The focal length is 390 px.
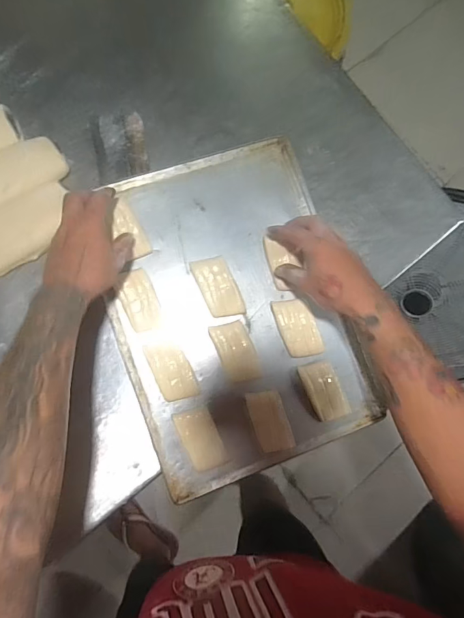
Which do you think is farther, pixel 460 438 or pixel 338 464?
pixel 338 464

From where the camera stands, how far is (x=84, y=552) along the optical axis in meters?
1.144

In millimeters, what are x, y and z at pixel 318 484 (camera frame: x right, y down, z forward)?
(295, 601, 1330)

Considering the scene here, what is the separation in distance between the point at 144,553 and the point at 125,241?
1133mm

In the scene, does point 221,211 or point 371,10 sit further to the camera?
point 371,10

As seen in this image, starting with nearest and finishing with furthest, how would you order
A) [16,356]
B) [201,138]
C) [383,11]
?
1. [16,356]
2. [201,138]
3. [383,11]

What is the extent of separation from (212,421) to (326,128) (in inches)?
19.04

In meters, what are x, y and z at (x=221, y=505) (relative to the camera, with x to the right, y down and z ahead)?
(-0.036, 0.671, 1.329)

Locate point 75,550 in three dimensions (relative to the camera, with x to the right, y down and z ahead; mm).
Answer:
(-456, 702, 1130)

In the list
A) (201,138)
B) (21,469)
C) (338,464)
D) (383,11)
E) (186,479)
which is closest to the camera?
(21,469)

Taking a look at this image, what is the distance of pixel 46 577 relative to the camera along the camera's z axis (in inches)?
42.60

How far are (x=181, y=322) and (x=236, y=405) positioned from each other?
0.464 feet

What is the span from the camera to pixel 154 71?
2.032 feet

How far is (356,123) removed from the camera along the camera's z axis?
0.617 meters

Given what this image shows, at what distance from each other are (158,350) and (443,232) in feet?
1.568

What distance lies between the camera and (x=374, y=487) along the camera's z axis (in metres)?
1.297

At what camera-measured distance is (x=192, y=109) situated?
0.610 metres

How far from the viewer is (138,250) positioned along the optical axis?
554 millimetres

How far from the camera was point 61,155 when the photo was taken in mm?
575

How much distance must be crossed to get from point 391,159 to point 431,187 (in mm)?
79

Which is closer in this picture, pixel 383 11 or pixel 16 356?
pixel 16 356

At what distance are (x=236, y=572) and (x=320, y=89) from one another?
2.163 ft

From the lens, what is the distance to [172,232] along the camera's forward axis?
0.572 m
